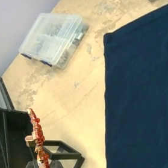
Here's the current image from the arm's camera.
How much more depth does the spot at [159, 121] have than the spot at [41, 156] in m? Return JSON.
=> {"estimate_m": 0.289}
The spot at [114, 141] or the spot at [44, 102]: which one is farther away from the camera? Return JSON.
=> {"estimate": "spot at [44, 102]"}
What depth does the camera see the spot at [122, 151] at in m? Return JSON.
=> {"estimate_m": 0.438}
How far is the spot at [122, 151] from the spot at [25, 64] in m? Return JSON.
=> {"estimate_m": 0.471}
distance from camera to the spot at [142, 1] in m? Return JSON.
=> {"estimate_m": 0.584}
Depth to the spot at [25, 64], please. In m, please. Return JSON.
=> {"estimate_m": 0.801}
